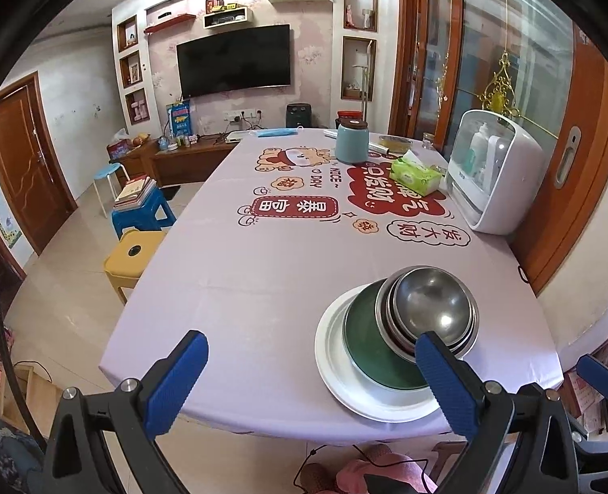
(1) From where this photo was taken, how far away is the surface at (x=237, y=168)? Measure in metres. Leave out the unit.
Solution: 0.765
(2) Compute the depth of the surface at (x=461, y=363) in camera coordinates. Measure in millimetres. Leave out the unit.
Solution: 72
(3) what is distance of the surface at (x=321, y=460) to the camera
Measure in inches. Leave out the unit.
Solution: 27.2
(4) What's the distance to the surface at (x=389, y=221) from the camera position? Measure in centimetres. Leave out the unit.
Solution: 54.9
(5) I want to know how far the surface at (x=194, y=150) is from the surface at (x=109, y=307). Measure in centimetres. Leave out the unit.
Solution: 152.1
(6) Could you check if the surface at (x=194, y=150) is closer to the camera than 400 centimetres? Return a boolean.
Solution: true
